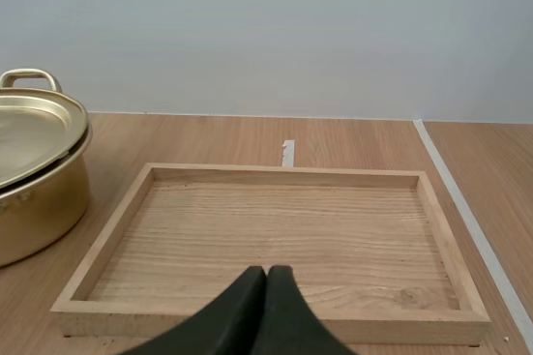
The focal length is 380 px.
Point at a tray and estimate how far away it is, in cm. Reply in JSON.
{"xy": [365, 239], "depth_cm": 29.9}
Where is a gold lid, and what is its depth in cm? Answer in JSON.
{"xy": [43, 123], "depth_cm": 30.7}
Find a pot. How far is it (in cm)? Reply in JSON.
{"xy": [43, 201], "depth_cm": 26.3}
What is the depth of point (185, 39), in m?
0.43
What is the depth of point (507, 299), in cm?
26.5
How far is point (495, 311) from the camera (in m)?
0.26
